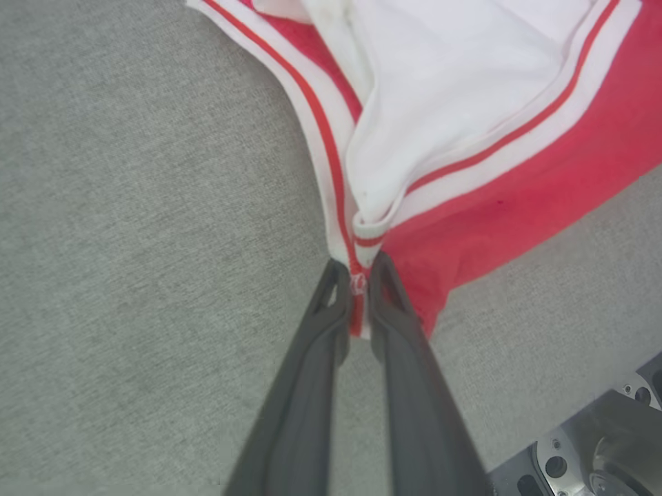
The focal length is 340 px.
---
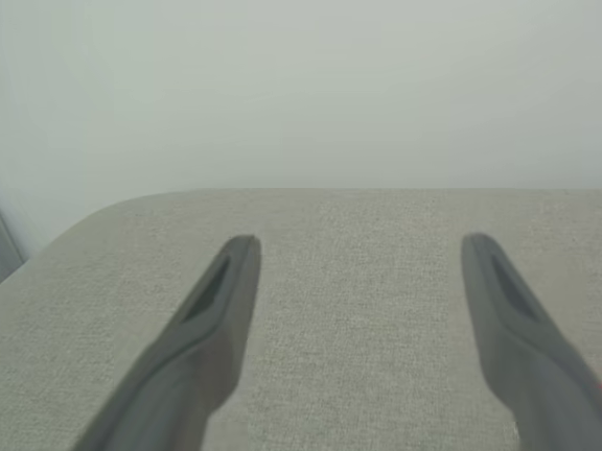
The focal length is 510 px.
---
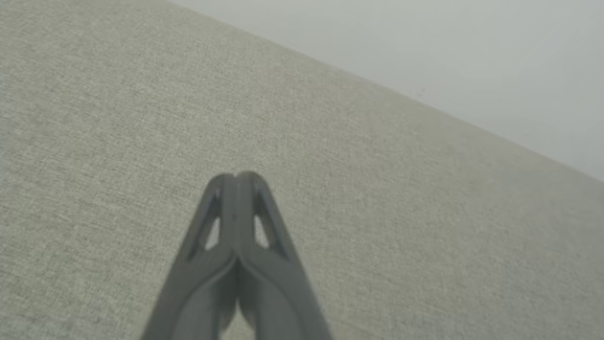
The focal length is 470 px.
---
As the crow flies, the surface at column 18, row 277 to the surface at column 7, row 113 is 103 millimetres.
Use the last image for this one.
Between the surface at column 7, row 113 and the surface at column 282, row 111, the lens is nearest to the surface at column 7, row 113.
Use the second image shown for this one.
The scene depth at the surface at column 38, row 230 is 920 millimetres.
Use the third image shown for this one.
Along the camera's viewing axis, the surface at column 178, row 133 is 284 millimetres out.
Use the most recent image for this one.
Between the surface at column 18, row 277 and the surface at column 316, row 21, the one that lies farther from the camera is the surface at column 316, row 21.
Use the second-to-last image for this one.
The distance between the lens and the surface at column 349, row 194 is 486 millimetres.
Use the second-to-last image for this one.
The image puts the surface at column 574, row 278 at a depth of 316 millimetres.
